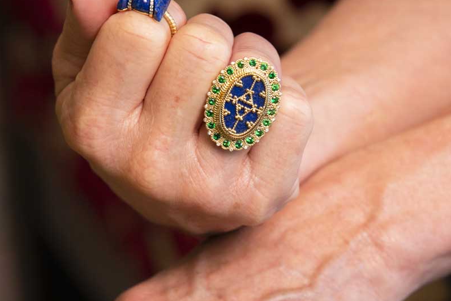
**Where along the depth axis is the blue lapis stone at column 244, row 105, counting from the camera? Use centimetres. Round it. Leave out the unit.**
32

**Where along the depth axis is pixel column 197, row 151, counting from the camera? Use centimetres. Round it. Leave out the unit.**
33

**Where along the depth axis is pixel column 251, row 96, counting from the camera? Use centimetres. Round it. Leave out the unit.**
32

